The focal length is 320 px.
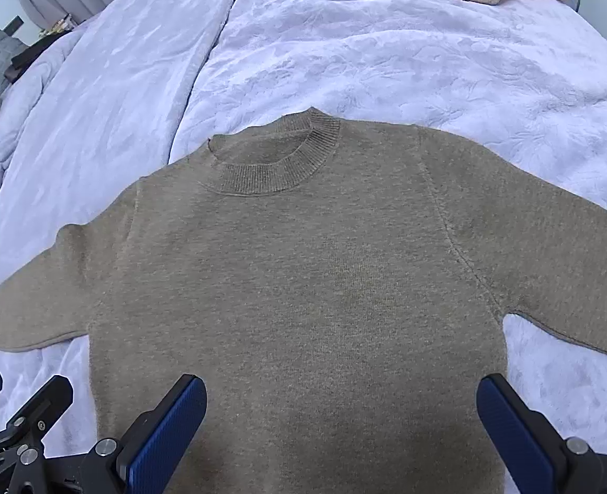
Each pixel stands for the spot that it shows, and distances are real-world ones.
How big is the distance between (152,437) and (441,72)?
39.8cm

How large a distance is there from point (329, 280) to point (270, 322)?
0.203ft

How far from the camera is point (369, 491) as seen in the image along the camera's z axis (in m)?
0.194

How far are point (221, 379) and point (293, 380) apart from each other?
6.6 cm

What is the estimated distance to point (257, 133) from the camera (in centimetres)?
32.9

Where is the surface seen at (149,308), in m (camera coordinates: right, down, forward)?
(-0.158, 0.057, 0.296)

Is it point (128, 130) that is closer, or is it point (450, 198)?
point (450, 198)

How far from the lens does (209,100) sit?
377mm

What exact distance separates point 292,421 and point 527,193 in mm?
294

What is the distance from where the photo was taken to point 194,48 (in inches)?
17.65

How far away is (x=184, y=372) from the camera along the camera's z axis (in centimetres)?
26.7

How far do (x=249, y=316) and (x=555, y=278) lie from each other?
271mm

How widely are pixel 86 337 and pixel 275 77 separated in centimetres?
37.7

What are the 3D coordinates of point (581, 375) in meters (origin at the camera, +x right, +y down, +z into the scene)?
(0.233, 0.103, 0.179)

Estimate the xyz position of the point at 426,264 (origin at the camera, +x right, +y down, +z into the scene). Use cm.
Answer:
(10.2, 1.3, 25.5)

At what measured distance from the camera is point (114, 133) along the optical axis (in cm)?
41.0

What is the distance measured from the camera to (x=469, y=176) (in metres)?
0.266

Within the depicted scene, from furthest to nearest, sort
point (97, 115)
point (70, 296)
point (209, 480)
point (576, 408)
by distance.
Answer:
point (97, 115) > point (70, 296) > point (209, 480) > point (576, 408)

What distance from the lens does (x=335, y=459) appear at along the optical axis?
8.36 inches

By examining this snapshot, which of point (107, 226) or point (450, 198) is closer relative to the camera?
point (450, 198)

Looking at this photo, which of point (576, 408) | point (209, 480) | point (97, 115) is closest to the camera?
point (576, 408)

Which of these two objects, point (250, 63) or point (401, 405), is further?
point (250, 63)

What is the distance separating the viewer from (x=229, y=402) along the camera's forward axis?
0.818 feet
